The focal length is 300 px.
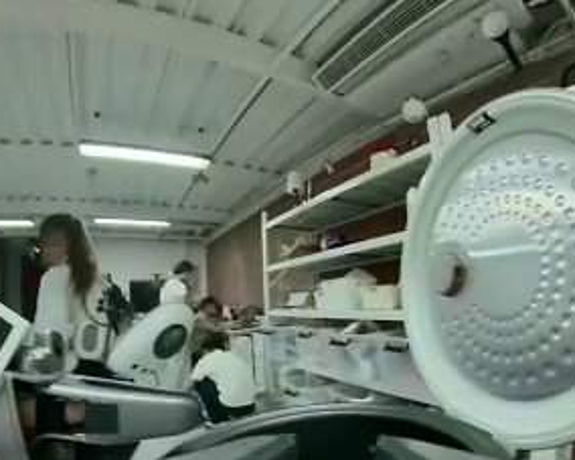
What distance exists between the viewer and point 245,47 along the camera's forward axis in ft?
6.563

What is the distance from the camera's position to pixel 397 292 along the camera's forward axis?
162.6cm

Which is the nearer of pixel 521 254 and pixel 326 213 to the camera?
pixel 521 254

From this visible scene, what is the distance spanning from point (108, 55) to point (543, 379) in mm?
2731

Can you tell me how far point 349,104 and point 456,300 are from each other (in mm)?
2254

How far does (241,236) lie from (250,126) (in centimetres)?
227.8

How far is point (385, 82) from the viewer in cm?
195.8

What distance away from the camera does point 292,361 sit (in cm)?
229.7

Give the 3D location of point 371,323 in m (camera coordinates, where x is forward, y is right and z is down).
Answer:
(1.813, 0.529, 0.585)

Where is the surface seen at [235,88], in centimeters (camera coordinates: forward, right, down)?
(252.4, -44.2, -118.0)

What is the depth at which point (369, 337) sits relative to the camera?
1.553 m

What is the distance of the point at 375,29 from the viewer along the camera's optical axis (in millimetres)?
1638

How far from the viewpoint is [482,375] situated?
197 mm

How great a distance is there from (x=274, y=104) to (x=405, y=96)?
3.869 ft

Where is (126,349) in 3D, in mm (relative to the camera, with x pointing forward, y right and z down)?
(1116, -661, 452)

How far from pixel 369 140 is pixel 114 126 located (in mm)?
2426

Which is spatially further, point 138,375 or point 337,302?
point 337,302

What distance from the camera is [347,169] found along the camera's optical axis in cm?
292.7

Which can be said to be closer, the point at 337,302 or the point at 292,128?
the point at 337,302

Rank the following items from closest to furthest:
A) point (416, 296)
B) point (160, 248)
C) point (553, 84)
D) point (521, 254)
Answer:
point (521, 254), point (416, 296), point (553, 84), point (160, 248)

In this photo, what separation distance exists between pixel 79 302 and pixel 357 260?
5.982 feet

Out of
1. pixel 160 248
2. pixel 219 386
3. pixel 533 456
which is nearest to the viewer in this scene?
pixel 533 456

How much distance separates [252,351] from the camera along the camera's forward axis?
3291 millimetres
